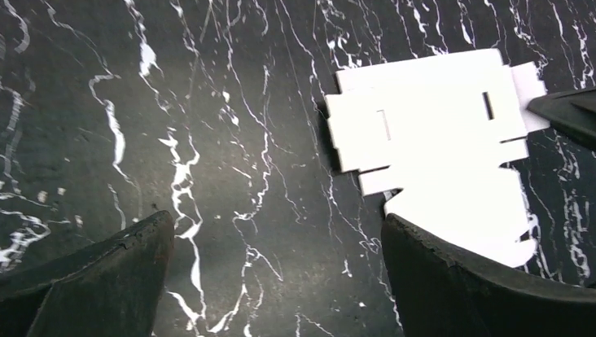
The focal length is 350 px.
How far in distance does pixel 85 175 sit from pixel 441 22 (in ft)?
1.338

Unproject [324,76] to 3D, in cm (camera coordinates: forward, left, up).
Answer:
(34.2, -2.5, 8.8)

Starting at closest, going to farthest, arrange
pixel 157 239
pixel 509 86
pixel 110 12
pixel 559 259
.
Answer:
pixel 157 239 < pixel 110 12 < pixel 509 86 < pixel 559 259

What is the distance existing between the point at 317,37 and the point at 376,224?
0.189m

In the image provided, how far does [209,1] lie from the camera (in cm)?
30.6

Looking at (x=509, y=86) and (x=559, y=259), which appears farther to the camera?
(x=559, y=259)

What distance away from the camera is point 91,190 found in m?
0.244

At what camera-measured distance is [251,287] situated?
278mm

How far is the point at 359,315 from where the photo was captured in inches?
12.31

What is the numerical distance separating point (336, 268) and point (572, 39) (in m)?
0.509

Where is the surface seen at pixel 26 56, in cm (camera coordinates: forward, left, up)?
(24.1, 19.4, 8.0)

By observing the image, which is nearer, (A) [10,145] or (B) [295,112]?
(A) [10,145]

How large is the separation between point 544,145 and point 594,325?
0.496 m

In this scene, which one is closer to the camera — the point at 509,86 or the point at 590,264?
the point at 509,86

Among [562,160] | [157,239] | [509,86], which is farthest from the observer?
[562,160]

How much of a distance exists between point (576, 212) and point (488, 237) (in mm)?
182

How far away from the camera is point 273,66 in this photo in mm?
321

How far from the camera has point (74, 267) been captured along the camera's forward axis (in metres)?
0.081

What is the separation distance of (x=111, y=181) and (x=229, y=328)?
5.60 inches

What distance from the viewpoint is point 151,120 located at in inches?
10.60

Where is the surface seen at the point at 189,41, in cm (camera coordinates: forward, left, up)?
(29.3, 9.1, 10.7)

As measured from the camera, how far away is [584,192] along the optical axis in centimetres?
47.8

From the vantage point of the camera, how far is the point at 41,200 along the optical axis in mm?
230
